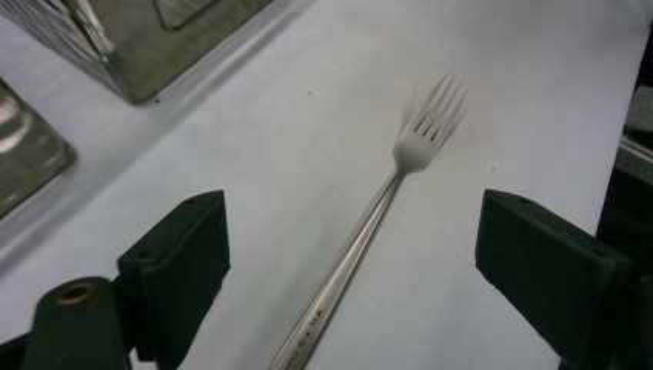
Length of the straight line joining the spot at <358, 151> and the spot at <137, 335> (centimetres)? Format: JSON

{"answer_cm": 15.5}

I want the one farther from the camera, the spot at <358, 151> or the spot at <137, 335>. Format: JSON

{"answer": "spot at <358, 151>"}

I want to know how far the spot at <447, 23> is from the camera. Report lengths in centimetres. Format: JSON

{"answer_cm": 26.0}

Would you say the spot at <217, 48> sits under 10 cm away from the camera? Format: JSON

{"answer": false}

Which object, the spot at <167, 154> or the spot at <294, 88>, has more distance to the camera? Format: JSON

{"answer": "spot at <294, 88>"}

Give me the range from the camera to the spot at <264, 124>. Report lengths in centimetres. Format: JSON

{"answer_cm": 20.2}

